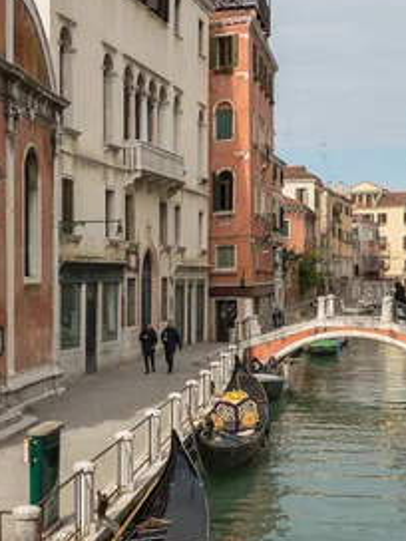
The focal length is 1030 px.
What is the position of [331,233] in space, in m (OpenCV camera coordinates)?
(9.25, -2.65, 75.77)

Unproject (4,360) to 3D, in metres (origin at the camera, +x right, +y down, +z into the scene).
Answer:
(-3.34, 1.53, 17.16)

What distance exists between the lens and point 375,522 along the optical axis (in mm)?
14010

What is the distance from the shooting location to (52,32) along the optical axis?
22393mm

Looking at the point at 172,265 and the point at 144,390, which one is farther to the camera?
the point at 172,265

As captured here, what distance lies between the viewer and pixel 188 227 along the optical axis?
111 ft

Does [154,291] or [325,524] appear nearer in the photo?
[325,524]

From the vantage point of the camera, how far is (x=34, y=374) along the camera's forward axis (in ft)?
61.5

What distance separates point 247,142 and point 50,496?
94.4 feet

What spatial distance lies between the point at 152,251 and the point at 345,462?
12908 mm

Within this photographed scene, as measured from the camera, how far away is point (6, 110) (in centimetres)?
1744

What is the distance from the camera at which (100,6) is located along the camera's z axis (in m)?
25.4

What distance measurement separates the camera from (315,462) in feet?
60.5

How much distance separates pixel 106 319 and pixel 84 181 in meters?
3.76

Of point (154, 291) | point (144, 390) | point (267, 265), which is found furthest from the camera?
point (267, 265)

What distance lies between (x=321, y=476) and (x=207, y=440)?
1972mm

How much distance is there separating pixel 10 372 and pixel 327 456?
6044mm

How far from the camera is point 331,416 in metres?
24.2

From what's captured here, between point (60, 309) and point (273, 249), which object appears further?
point (273, 249)

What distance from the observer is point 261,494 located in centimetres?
1575

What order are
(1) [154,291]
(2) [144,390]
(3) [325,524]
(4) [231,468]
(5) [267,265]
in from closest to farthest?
(3) [325,524] < (4) [231,468] < (2) [144,390] < (1) [154,291] < (5) [267,265]

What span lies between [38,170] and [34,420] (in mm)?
5290

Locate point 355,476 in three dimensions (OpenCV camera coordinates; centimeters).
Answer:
(251, 342, 1721)
